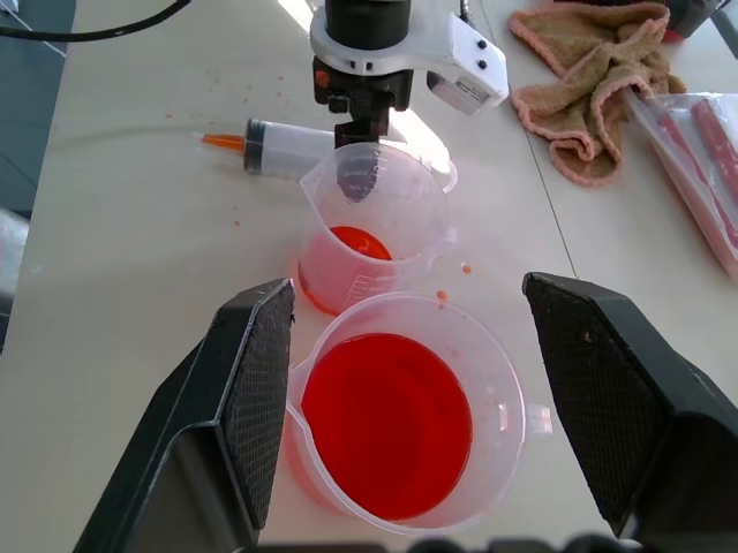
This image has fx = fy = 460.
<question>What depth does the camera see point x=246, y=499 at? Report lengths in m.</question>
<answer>0.066m</answer>
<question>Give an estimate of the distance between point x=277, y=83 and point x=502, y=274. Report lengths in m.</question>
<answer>0.234m</answer>
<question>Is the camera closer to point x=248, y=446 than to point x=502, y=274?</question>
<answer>yes</answer>
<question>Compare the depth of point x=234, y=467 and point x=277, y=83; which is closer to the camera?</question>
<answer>point x=234, y=467</answer>
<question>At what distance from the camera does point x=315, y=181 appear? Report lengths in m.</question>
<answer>0.226m</answer>
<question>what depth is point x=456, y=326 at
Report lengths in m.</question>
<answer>0.209m</answer>
